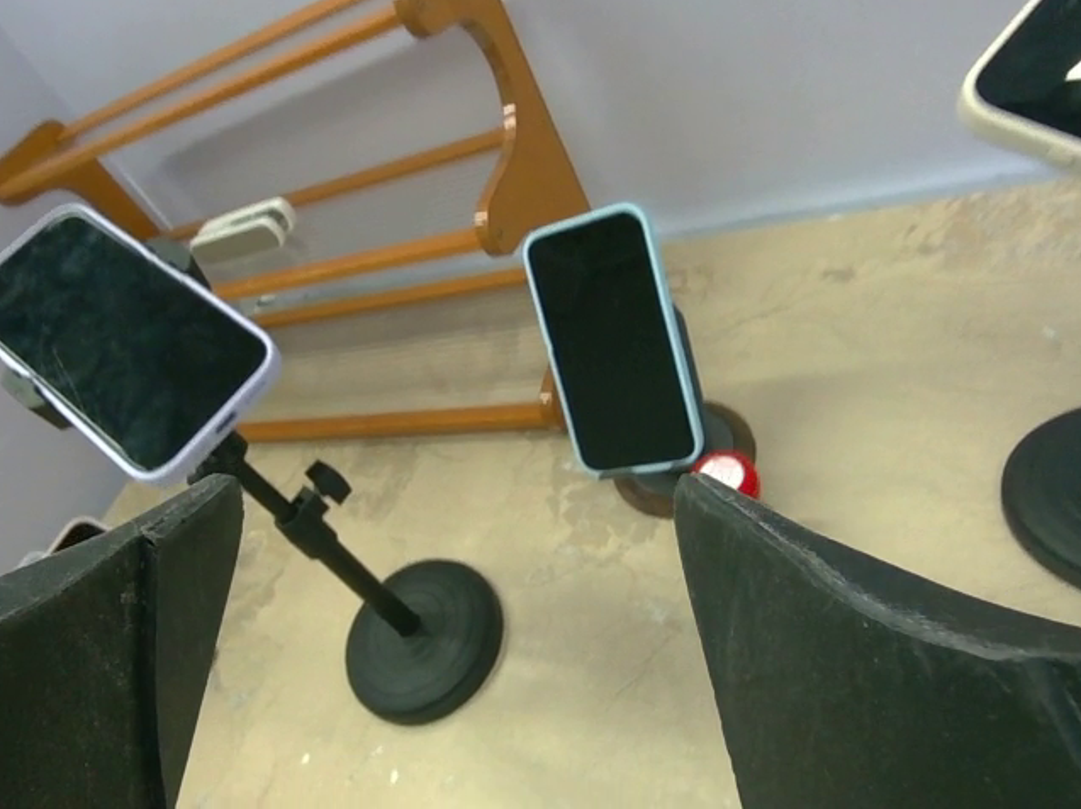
In reality, the phone seen at (143, 358) is 7.4 cm wide.
When the phone seen at (143, 358) and the stand seen at (423, 640) are compared by distance to the camera, the closer is the phone.
